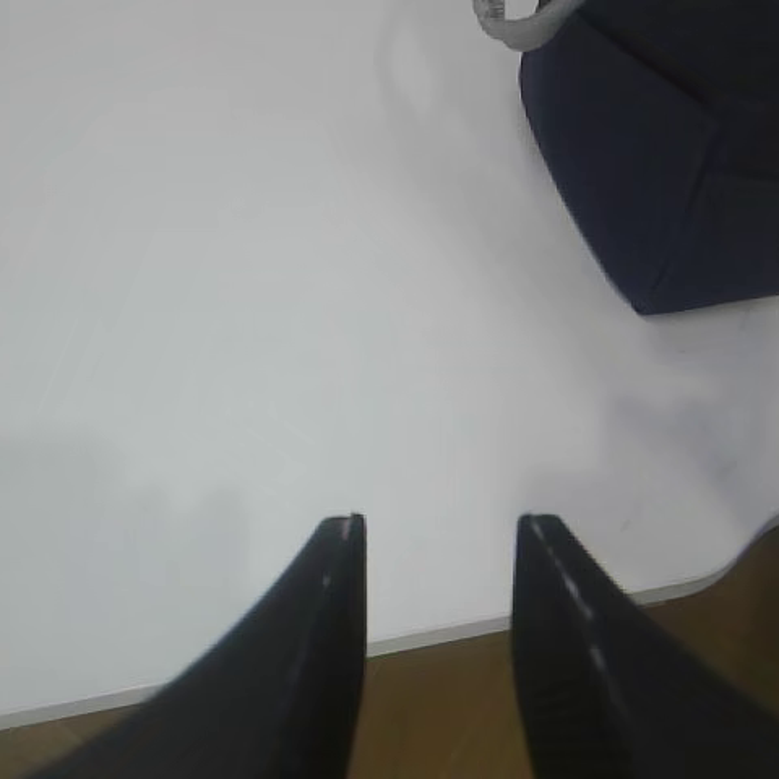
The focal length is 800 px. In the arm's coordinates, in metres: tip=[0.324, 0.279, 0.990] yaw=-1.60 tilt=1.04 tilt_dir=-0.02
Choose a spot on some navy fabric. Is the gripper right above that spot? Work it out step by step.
Navy fabric: pixel (690, 120)
Going straight down, the gripper lands: below the picture
Error right in the picture ~ 0.098 m
Error up in the picture ~ 0.220 m
Picture right, in the arm's axes = (cos(yaw), sin(yaw)) = (cos(-1.60), sin(-1.60)) = (-0.029, -1.000)
Picture up, in the arm's axes = (-sin(yaw), cos(yaw)) = (1.000, -0.029)
Move = error right * picture right + error up * picture up = 0.098 * (-0.029, -1.000) + 0.220 * (1.000, -0.029) = (0.217, -0.104) m
Goal = tip + move = (0.324, 0.279) + (0.217, -0.104) = (0.541, 0.175) m
Length of the move = sqrt(0.217**2 + (-0.104)**2) = 0.241 m
Lined up (within 0.02 m)? 0.241 >= 0.02, so no
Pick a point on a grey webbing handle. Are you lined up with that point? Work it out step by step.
Grey webbing handle: pixel (525, 33)
Going straight down, the gripper lands: below the picture
Error right in the picture ~ 0.038 m
Error up in the picture ~ 0.277 m
Picture right, in the arm's axes = (cos(yaw), sin(yaw)) = (cos(-1.60), sin(-1.60)) = (-0.029, -1.000)
Picture up, in the arm's axes = (-sin(yaw), cos(yaw)) = (1.000, -0.029)
Move = error right * picture right + error up * picture up = 0.038 * (-0.029, -1.000) + 0.277 * (1.000, -0.029) = (0.276, -0.046) m
Goal = tip + move = (0.324, 0.279) + (0.276, -0.046) = (0.600, 0.233) m
Length of the move = sqrt(0.276**2 + (-0.046)**2) = 0.280 m
Lined up (within 0.02 m)? 0.280 >= 0.02, so no
